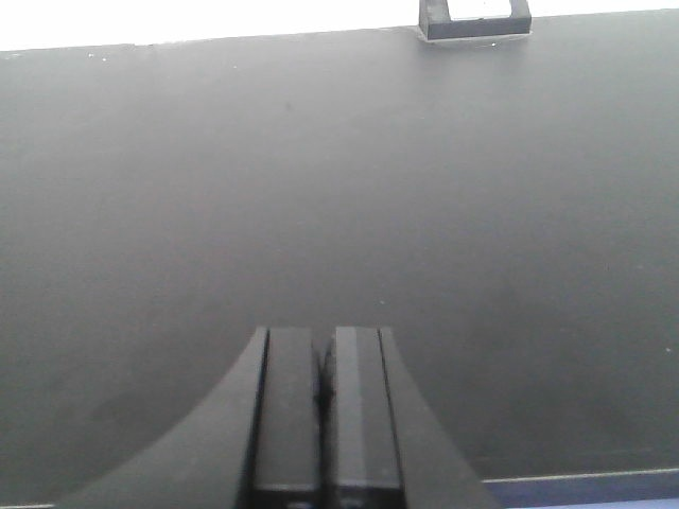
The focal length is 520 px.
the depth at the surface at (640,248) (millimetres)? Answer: around 373 millimetres
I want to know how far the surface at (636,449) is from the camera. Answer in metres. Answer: around 0.251 metres
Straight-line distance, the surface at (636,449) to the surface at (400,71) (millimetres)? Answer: around 530 millimetres
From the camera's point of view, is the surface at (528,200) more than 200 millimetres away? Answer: yes
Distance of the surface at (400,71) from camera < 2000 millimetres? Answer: yes
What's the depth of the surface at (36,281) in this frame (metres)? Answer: around 0.372 metres
